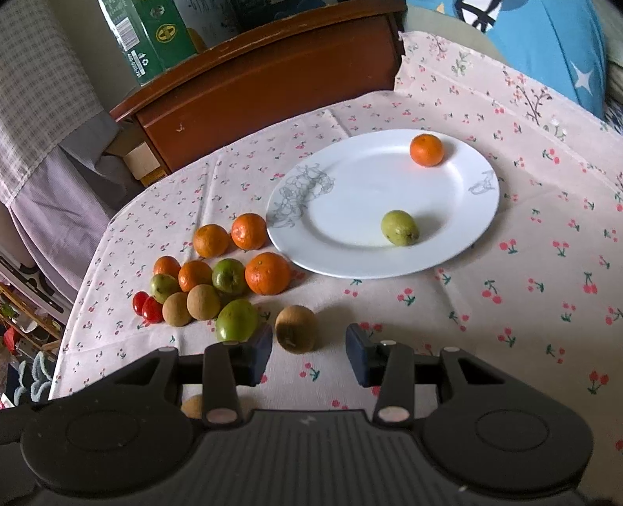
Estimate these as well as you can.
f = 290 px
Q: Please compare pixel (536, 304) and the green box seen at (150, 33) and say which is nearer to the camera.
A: Pixel (536, 304) is closer to the camera.
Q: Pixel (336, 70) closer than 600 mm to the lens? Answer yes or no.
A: yes
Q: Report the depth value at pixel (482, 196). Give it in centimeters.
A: Roughly 19.6 cm from the viewpoint.
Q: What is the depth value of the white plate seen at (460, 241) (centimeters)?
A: Approximately 17.6 cm.
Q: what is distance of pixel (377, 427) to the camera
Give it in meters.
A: Around 0.052 m.
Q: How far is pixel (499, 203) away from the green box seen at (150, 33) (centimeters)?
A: Straight line: 49.1 cm.
